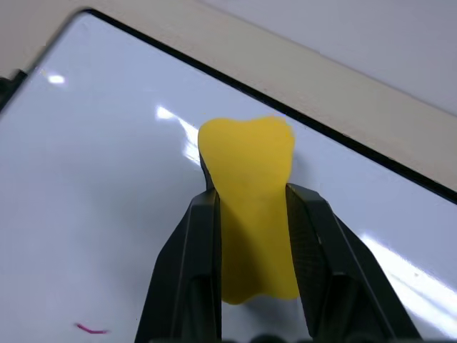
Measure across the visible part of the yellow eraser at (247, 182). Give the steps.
Actual span ≈ 6.3 cm
Edges: (245, 121), (252, 296)
Span in the image = √((252 − 245)² + (296 − 121)²) = 175 px
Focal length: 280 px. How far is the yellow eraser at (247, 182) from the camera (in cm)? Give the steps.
Distance from the camera = focal length × actual span ÷ span in the image = 280 × 6.3 ÷ 175 = 10.1 cm
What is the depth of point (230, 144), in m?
0.103
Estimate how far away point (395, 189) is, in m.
0.124
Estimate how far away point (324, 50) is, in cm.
15.6
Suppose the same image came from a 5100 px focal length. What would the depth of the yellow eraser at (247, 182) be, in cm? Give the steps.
Distance from the camera = focal length × actual span ÷ span in the image = 5100 × 6.3 ÷ 175 = 183.6 cm
